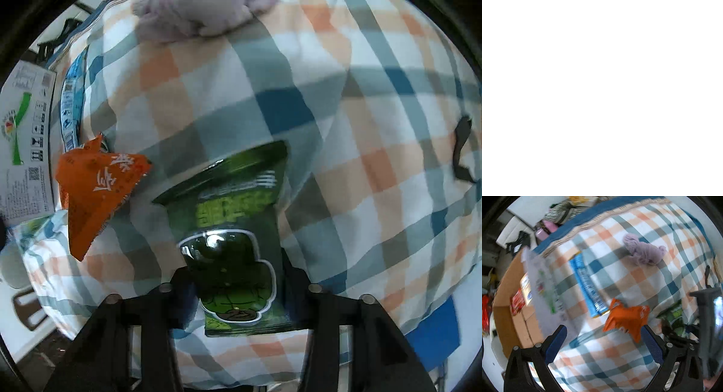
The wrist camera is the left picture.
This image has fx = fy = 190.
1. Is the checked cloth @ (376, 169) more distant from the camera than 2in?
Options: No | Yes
Yes
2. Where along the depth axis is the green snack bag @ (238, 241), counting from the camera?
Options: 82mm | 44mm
82mm
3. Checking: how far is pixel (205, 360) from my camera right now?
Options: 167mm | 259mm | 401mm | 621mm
167mm
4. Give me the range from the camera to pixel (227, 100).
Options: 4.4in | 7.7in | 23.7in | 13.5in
4.4in
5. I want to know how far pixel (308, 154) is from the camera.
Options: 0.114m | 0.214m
0.114m
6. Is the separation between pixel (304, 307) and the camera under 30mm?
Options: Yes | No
No
